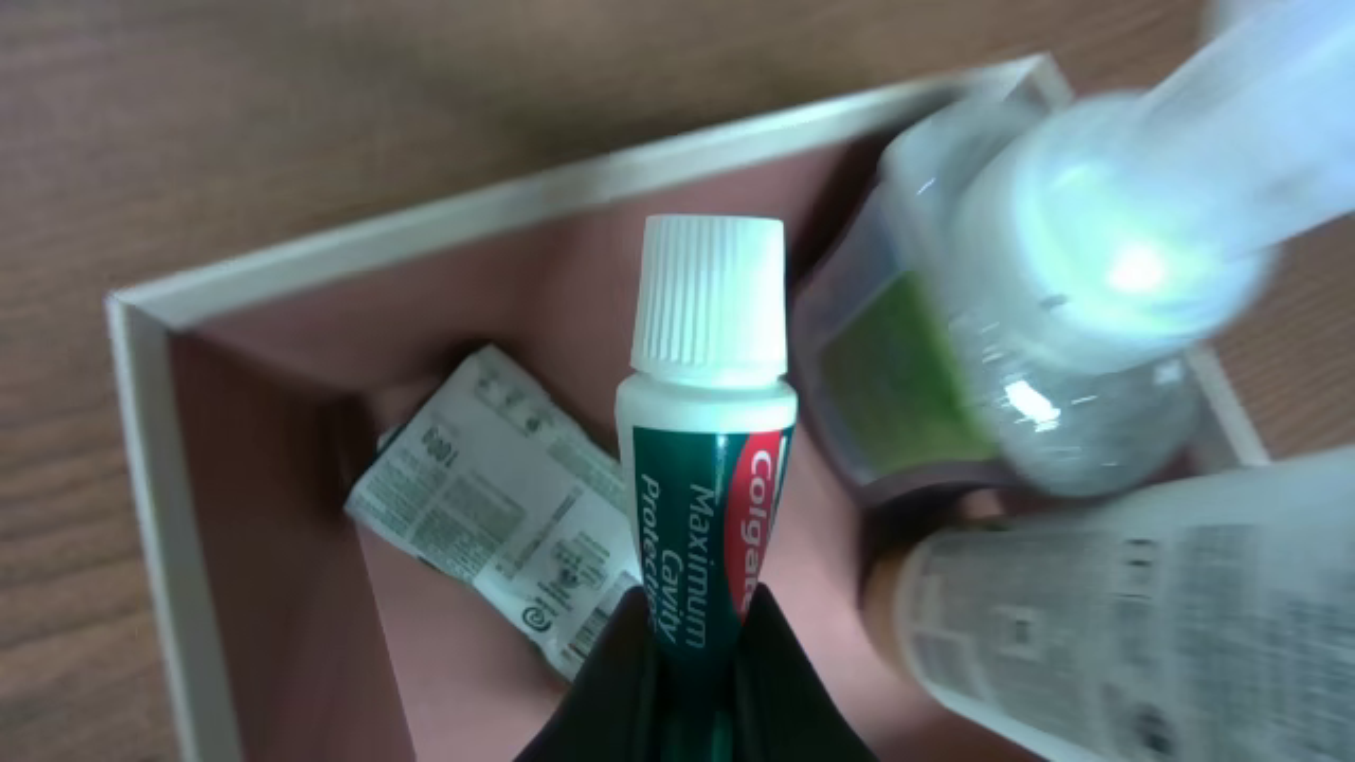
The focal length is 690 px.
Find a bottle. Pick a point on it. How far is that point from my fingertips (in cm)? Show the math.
Where the fingertips would meet: at (674, 625), depth ≈ 9.5 cm
Bottle: at (708, 398), depth ≈ 7.2 cm
Ahead = object depth - fingertip depth = 7.2 - 9.5 = -2.3 cm
Right of the fingertips ≈ 0.4 cm
Down from the fingertips ≈ -3.2 cm
Straight-line distance = sqrt(ahead^2 + right^2 + down^2) = sqrt((-2.3)^2 + 0.4^2 + (-3.2)^2) = 4.0 cm
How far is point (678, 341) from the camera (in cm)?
7.4
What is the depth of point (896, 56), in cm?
25.9
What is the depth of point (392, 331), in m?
0.170
